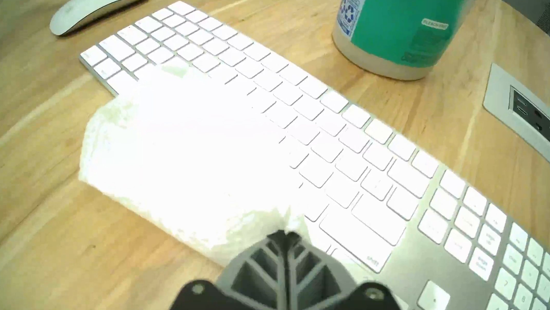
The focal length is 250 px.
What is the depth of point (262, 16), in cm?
24.6
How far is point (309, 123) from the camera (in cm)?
16.8
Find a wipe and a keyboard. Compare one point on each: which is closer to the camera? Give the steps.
Wipe: pixel (186, 148), depth ≈ 13.5 cm
Keyboard: pixel (369, 148), depth ≈ 16.3 cm
Comparison: 13.5 < 16.3
Answer: wipe
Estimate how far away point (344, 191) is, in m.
0.147
